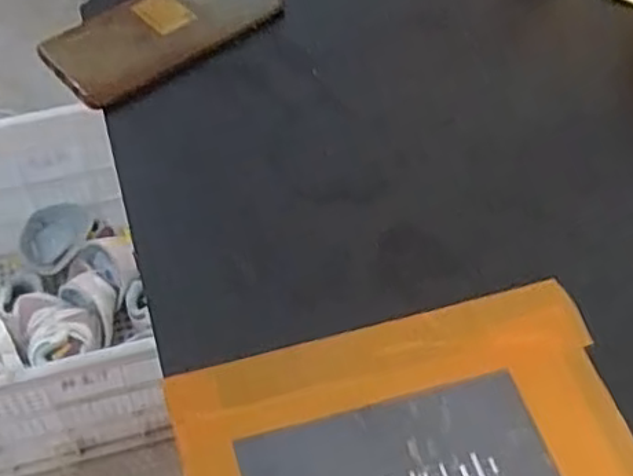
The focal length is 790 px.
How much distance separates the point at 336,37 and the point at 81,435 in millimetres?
726

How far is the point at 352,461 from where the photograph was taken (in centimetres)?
37.4

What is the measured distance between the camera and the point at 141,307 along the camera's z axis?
3.920 ft

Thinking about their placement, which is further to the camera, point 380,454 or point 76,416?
point 76,416

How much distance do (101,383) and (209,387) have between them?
0.628m

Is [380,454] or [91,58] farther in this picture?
[91,58]

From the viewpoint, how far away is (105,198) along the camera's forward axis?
1.247m

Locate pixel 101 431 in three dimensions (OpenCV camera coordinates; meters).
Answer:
(-0.300, 0.269, 1.073)

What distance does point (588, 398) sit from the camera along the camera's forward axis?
40.5 cm

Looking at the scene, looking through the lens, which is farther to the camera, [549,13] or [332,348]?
[549,13]

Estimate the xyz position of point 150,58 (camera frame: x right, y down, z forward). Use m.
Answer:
(-0.115, -0.124, 0.536)

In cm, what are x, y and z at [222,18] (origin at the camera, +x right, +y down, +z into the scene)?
(-6.8, -15.9, 56.6)

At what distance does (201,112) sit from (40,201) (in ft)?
2.567

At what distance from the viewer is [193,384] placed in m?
0.393

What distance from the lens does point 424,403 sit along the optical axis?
1.301 feet

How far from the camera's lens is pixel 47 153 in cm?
112.4

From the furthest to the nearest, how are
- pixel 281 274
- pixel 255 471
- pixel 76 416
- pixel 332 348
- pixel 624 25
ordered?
1. pixel 76 416
2. pixel 624 25
3. pixel 281 274
4. pixel 332 348
5. pixel 255 471

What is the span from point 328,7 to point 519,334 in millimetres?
301

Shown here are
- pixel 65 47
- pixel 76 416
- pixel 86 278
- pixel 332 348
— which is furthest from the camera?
pixel 86 278

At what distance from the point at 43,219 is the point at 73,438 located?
1.195ft

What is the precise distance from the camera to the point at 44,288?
3.939ft

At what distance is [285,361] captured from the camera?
1.335 ft

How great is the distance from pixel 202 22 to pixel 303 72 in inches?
3.12
